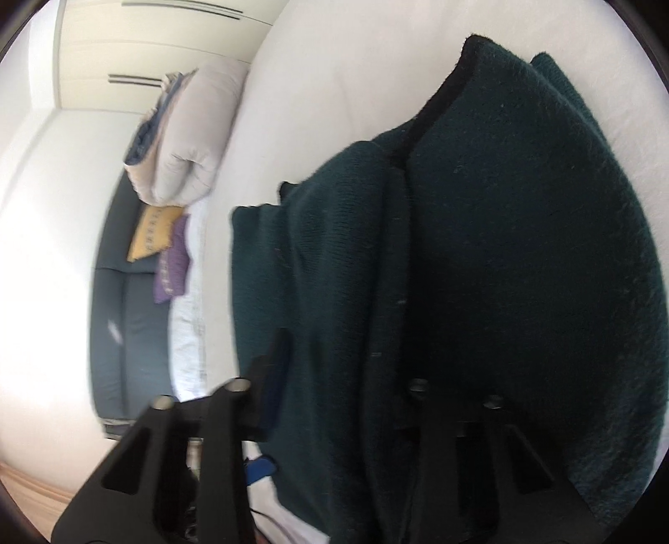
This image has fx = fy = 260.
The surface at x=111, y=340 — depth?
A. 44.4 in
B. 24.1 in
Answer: A. 44.4 in
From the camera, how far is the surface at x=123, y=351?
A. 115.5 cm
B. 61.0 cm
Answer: A. 115.5 cm
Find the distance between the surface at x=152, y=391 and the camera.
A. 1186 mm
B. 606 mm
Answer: A. 1186 mm
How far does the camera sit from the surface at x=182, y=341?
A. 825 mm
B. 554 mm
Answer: A. 825 mm
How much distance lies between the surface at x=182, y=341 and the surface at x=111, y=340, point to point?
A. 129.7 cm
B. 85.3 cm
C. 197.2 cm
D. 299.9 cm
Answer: B. 85.3 cm
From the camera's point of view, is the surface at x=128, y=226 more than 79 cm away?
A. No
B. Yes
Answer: B. Yes
